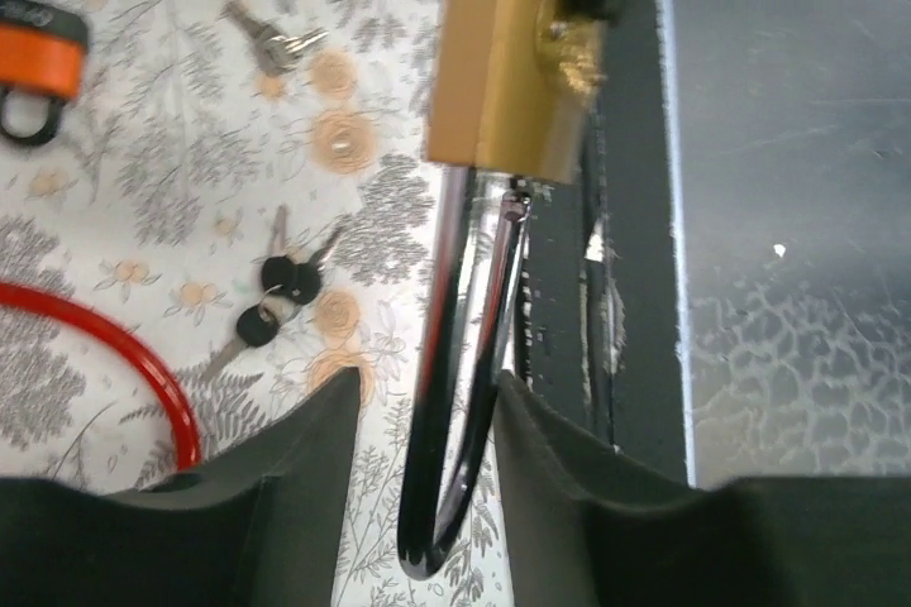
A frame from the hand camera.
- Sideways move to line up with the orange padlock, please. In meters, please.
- Estimate: 0.203 meters left.
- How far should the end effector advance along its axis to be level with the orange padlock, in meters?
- The orange padlock is 0.188 meters ahead.
